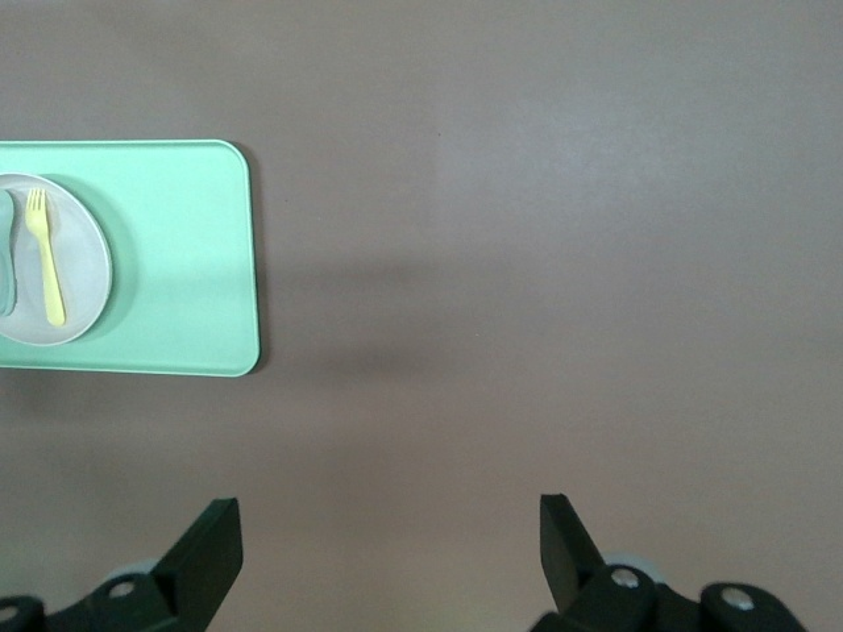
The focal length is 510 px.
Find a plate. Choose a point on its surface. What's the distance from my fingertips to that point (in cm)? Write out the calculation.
Where the fingertips would meet: pixel (391, 503), depth ~ 16.4 cm
Plate: pixel (71, 269), depth ~ 59.3 cm
Ahead = object depth - fingertip depth = 59.3 - 16.4 = 42.9 cm
Right of the fingertips ~ -40.4 cm
Down from the fingertips ~ -11.7 cm
Distance = sqrt(ahead**2 + right**2 + down**2) = sqrt(42.9**2 + (-40.4)**2 + (-11.7)**2) = 60.1 cm
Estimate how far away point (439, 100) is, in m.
0.518
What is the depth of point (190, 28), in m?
0.529
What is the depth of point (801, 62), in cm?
47.5
